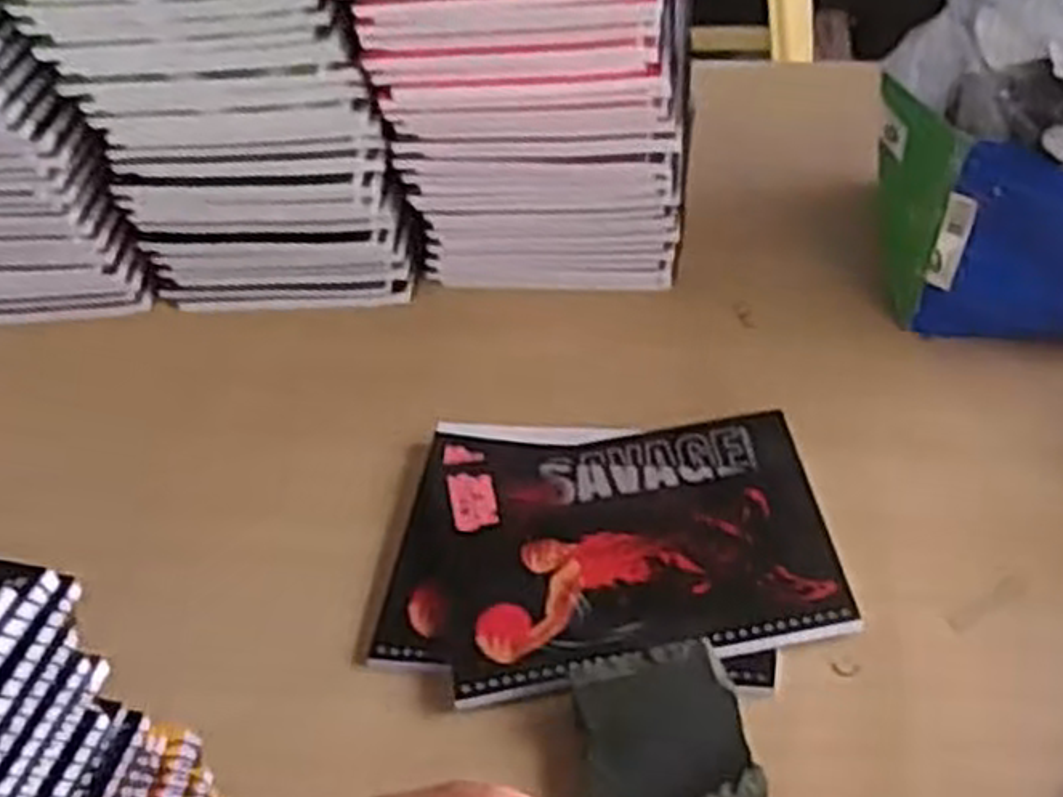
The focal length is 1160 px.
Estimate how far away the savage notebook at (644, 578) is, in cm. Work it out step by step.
Opposite edges: (438, 573), (826, 525)
Real span: about 19.7 cm
Apparent span = sqrt((826 - 438)^2 + (573 - 525)^2) = 391 px
Distance from the camera = focal length * real span / apparent span = 1160 * 19.7 / 391 = 58.4 cm
